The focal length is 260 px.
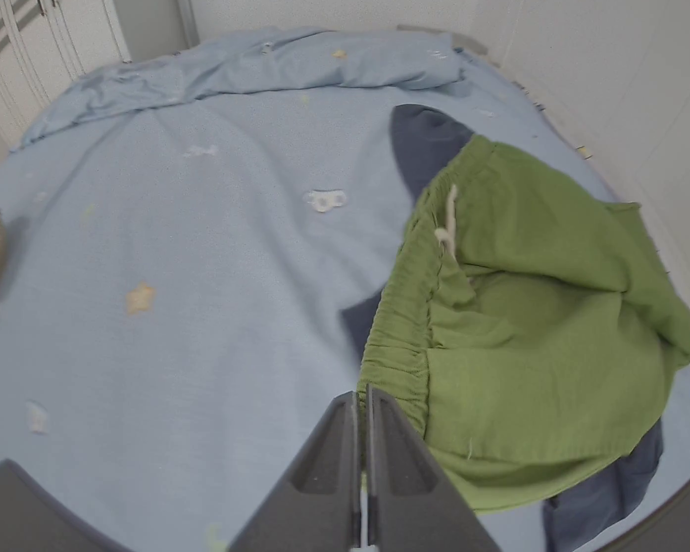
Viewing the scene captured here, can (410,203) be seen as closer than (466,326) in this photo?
No

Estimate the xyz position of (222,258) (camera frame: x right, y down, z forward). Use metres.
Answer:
(-0.123, -0.017, 0.245)

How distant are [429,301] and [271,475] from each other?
168mm

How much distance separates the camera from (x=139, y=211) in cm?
27.7

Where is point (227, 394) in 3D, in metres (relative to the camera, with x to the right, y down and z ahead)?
(-0.092, 0.094, 0.183)

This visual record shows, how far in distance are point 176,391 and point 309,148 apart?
32.5 centimetres

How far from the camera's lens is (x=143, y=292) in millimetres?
224

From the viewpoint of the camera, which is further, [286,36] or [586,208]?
[286,36]

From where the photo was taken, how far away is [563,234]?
176 mm

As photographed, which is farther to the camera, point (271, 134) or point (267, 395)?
point (271, 134)

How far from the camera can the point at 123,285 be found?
0.227m

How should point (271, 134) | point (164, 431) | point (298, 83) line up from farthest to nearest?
point (298, 83), point (271, 134), point (164, 431)

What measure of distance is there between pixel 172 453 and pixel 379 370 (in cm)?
18.4

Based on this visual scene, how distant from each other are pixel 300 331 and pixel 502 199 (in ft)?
0.713

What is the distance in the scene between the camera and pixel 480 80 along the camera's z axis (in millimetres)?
528

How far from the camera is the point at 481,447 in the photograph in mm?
134

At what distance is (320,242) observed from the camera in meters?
0.255

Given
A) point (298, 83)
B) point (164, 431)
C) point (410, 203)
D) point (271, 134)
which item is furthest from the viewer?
point (298, 83)

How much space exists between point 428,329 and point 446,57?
63.0 cm

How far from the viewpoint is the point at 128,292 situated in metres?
0.223

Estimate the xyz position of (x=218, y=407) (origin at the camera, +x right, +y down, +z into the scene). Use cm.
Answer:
(-9.9, 10.3, 17.8)

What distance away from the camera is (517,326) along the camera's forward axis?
179 millimetres

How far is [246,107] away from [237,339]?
42.9 cm
